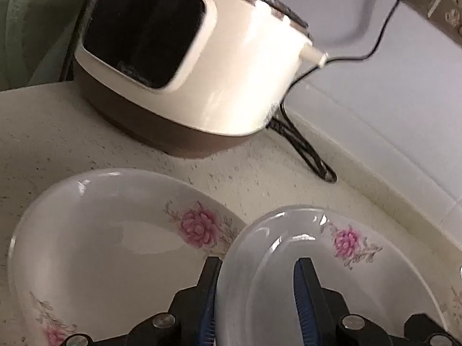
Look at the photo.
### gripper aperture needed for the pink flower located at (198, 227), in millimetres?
25 millimetres.

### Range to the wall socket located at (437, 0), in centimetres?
34.2 centimetres.

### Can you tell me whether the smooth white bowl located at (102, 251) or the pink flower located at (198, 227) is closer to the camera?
The smooth white bowl.

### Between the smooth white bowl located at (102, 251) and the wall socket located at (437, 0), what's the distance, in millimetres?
543 millimetres.

